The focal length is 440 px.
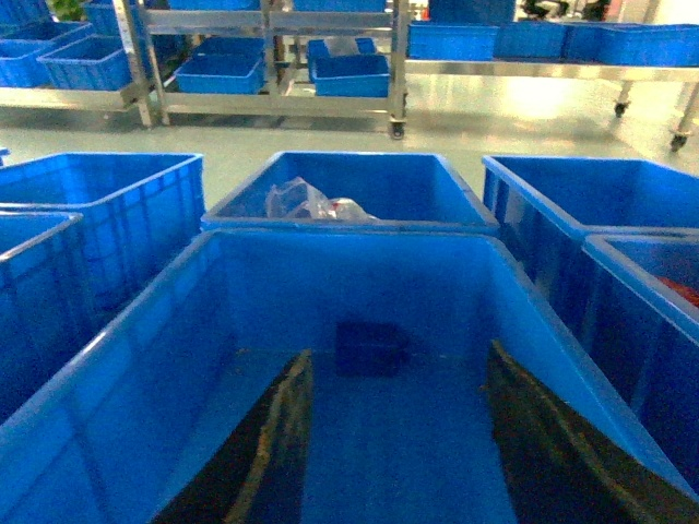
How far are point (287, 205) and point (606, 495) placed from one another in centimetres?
70.8

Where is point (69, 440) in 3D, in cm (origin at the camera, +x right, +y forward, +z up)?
(-16.3, 24.8, -9.6)

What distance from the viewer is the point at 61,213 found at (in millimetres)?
540

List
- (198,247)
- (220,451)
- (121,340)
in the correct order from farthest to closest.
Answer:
(198,247)
(121,340)
(220,451)

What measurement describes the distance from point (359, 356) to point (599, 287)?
0.261 meters

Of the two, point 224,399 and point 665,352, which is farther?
point 224,399

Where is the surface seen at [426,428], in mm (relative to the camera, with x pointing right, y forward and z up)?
(66, 433, -155)

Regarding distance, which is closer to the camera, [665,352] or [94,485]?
[94,485]

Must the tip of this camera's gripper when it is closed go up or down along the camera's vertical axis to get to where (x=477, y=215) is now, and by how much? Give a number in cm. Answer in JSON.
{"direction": "up", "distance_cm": 9.2}

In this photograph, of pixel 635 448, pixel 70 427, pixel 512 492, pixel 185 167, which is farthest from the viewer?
pixel 185 167

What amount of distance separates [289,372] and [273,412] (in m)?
0.019

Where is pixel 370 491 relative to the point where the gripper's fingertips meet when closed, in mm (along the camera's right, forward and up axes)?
(2, 272, -164)

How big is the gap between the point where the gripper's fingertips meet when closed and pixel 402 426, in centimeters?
36.3

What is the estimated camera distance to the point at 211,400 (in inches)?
18.30

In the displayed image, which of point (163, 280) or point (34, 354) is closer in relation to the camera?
point (163, 280)

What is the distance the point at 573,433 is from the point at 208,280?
431mm

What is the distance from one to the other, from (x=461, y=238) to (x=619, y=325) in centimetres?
17.5

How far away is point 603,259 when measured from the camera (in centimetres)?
43.5

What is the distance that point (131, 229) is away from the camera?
26.21 inches

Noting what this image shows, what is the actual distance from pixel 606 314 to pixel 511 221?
35.3 centimetres

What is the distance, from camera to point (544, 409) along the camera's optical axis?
8.0 cm

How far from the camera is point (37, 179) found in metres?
0.862

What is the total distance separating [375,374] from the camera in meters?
0.498

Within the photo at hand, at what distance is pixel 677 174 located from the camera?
31.78 inches

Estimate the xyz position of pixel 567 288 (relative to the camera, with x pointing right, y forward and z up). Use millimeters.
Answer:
(253, 534, -21)

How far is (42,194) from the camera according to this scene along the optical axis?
87.2 centimetres

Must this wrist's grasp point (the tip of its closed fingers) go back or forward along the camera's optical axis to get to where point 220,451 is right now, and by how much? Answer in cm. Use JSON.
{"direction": "back", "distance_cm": 2.8}
